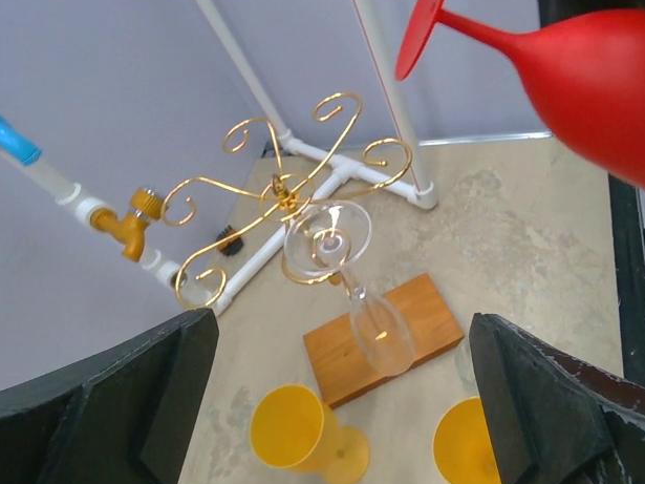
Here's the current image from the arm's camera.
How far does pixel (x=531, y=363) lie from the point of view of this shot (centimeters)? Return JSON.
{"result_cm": 9.3}
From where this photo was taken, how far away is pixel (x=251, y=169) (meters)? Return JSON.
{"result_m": 1.017}
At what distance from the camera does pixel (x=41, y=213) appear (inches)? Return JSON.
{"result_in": 24.9}
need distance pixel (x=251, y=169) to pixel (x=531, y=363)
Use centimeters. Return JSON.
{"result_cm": 96.3}
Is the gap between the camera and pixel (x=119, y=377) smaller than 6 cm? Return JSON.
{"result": false}
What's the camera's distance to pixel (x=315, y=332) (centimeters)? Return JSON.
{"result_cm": 68.2}
